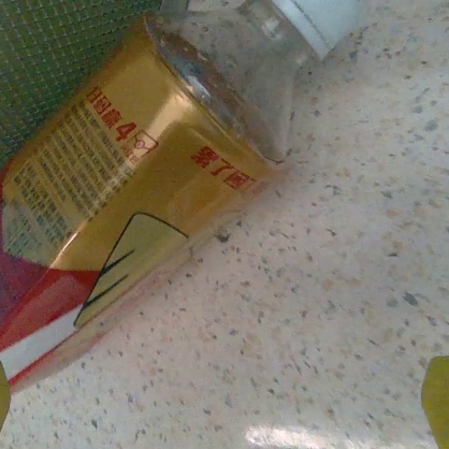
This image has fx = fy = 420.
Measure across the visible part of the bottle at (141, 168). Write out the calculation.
Physical size ≈ 6.1 cm
Opposite edges: (67, 102), (214, 234)
Size in the image = sqrt((214 - 67)^2 + (234 - 102)^2) = 198 px
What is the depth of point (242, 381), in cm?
16.8
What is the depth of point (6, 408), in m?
0.09
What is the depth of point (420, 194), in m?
0.14
